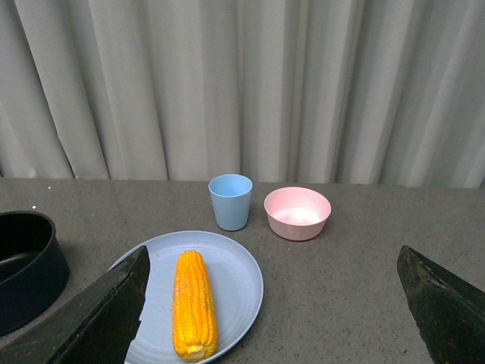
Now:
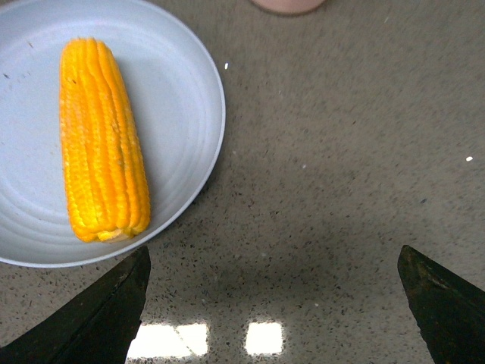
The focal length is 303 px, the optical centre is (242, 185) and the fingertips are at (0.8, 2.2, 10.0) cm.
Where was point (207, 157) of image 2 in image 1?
[251, 314]
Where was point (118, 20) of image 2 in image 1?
[205, 244]
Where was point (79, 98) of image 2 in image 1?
[188, 275]
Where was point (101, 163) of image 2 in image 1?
[197, 306]
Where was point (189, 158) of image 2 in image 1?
[241, 316]
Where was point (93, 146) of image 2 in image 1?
[193, 298]
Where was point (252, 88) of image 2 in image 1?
[279, 279]
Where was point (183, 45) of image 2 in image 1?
[239, 255]
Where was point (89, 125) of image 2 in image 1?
[192, 288]
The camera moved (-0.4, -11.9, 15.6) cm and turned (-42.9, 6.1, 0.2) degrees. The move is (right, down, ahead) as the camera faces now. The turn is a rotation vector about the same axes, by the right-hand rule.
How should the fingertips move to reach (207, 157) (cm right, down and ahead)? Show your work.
Same point in image 1: (251, 314)
Lens distortion: small
With the camera's turn undone = (251, 314) rotated by (42.9, -6.1, -0.2) degrees = (217, 76)
Disparity in y = 76 - 157 = -81 px
Pixels from centre = 76 - 185 = -109 px
Depth = (focal length * move down - pixels from centre * move ahead) / disparity = (303 * (-11.9) - (-109) * 15.6) / (-81) = (-3605.7 - (-1700.4)) / (-81) = -1905.3 / (-81) = 23.5 cm
Right of the camera = (x - centre x) * depth / focal length = (207 - 242) * 23.5 / 303 = -2.7 cm
Down from the camera = (y - centre y) * depth / focal length = (157 - 185) * 23.5 / 303 = -2.2 cm
From the fingertips = (right, down, depth) - fingertips = (-2.7, -2.2, 23.5) - (0.8, 2.2, 10.0) = (-3.5, -4.4, 13.5) cm
Between the fingers? no
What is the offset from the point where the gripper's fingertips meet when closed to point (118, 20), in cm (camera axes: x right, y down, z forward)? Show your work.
Same point in image 1: (205, 244)
Lens distortion: small
With the camera's turn undone = (205, 244) rotated by (42.9, -6.1, -0.2) degrees = (161, -5)
Disparity in x = 161 - 118 = 43 px
Pixels from centre = 161 - 242 = -81 px
Depth = (focal length * move right - pixels from centre * move ahead) / disparity = (303 * (-0.4) - (-81) * 15.6) / 43 = (-121.2 - (-1263.6)) / 43 = 1142.4 / 43 = 26.6 cm
Right of the camera ~ -11.0 cm
Down from the camera ~ -14.7 cm
From the fingertips = (right, down, depth) - fingertips = (-11.0, -14.7, 26.6) - (0.8, 2.2, 10.0) = (-11.8, -16.9, 16.6) cm
Between the fingers? no
